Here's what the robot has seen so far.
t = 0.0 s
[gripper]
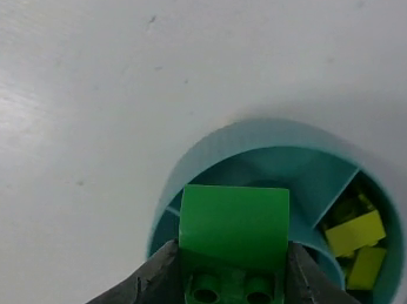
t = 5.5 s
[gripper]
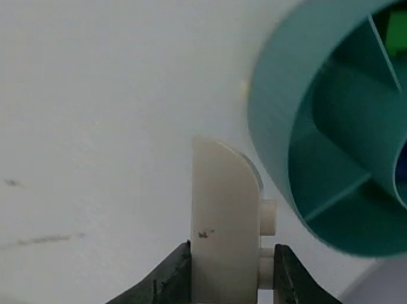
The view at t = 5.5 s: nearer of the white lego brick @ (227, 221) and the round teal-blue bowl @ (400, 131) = The white lego brick.
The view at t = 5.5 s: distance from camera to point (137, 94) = 0.287 metres.
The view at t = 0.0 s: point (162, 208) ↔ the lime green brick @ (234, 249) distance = 0.114 metres.
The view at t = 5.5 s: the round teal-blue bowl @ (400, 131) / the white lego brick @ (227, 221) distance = 0.110 metres.
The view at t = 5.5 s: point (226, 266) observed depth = 0.128 metres.
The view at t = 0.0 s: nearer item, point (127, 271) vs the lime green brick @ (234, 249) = The lime green brick @ (234, 249).
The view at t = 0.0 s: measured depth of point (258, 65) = 0.316 metres.
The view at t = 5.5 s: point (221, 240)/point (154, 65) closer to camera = Point (221, 240).
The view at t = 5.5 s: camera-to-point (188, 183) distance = 0.319 metres.
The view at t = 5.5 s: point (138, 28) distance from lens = 0.272 metres.
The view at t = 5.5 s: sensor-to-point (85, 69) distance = 0.276 metres.
